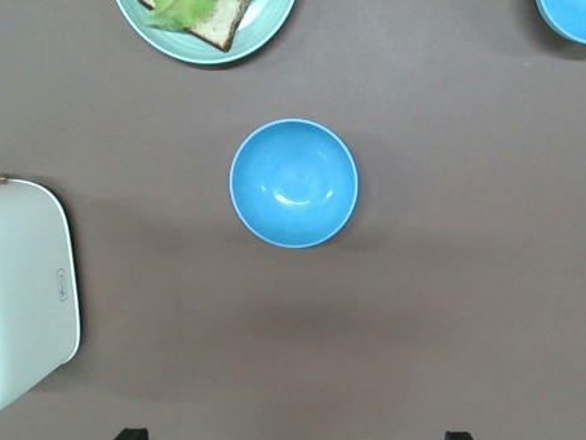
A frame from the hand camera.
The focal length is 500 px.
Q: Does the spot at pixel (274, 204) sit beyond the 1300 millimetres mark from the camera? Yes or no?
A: No.
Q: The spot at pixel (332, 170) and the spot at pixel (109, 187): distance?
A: Approx. 264 millimetres.
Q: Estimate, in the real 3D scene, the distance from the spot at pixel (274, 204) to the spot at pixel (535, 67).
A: Approx. 319 millimetres.
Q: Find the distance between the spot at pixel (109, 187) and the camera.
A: Approx. 605 millimetres.
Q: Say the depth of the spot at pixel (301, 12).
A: Approx. 546 millimetres.
